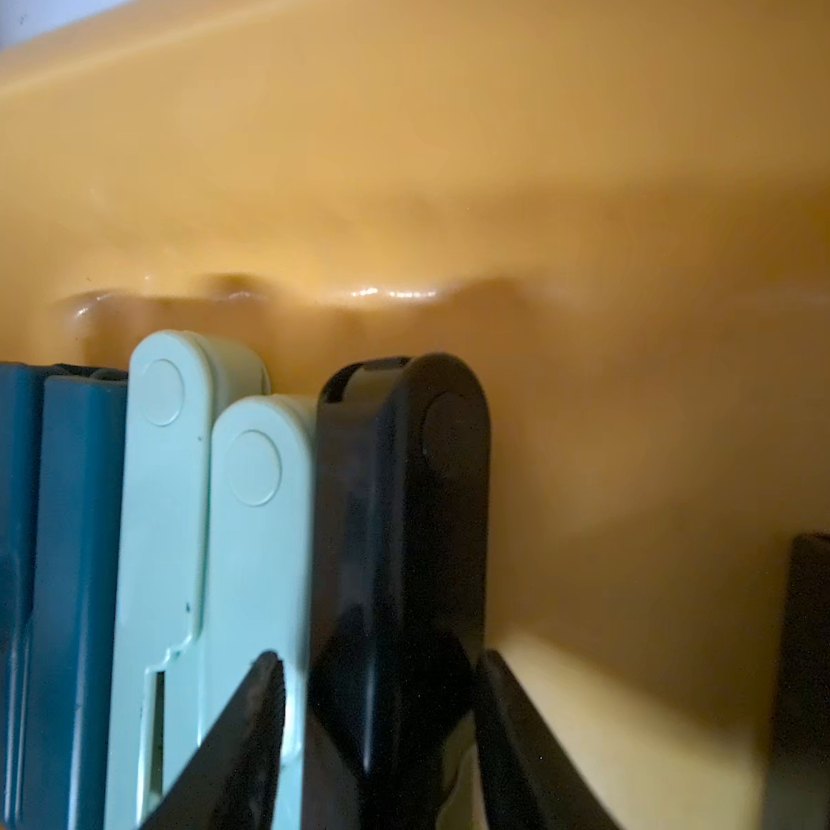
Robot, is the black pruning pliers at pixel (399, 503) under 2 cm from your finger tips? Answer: No
